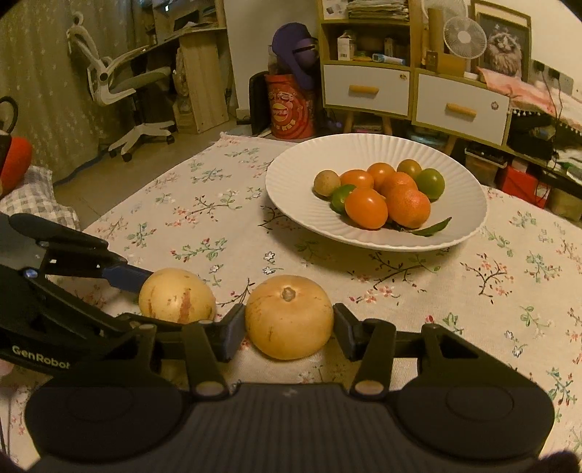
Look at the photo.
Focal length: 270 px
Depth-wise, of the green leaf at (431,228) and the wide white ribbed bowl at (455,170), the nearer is the green leaf.
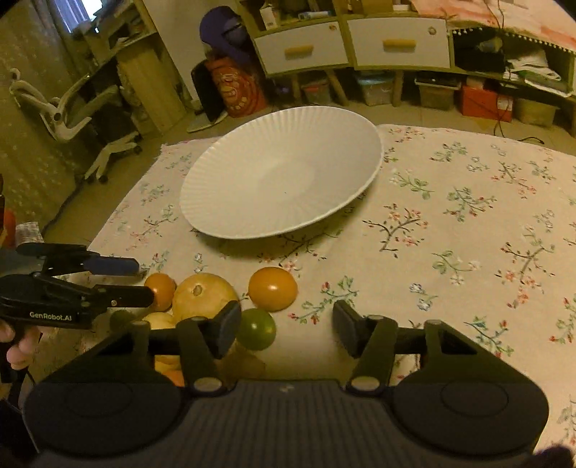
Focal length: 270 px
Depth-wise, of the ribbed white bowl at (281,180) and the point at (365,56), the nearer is the ribbed white bowl at (281,180).
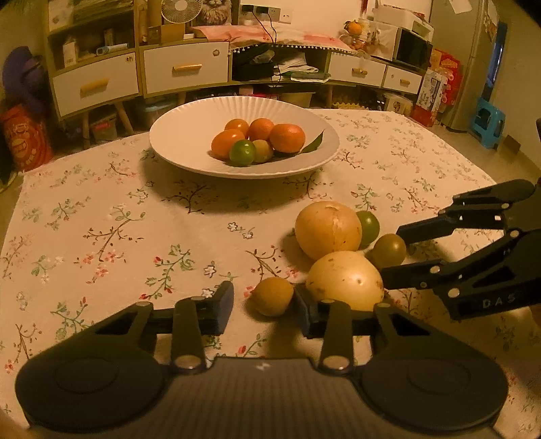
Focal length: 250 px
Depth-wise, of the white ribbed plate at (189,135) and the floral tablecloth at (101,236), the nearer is the floral tablecloth.
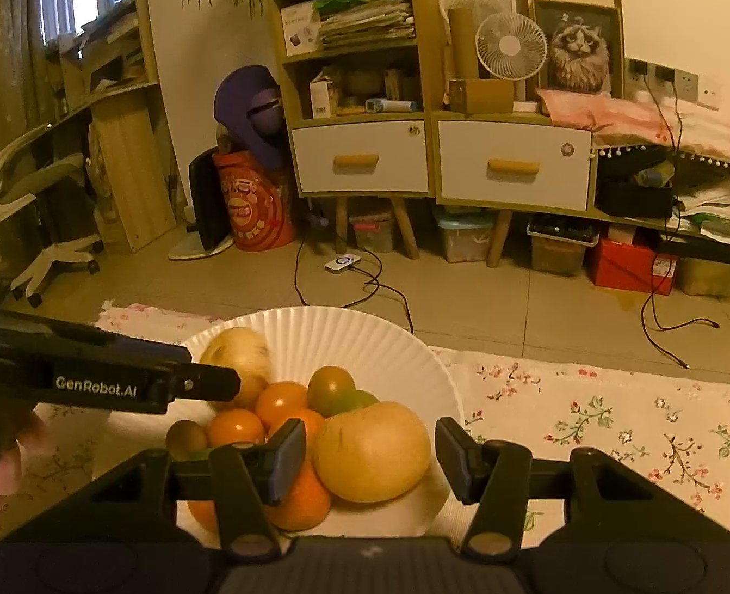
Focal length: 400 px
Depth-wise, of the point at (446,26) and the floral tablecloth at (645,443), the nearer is the floral tablecloth at (645,443).
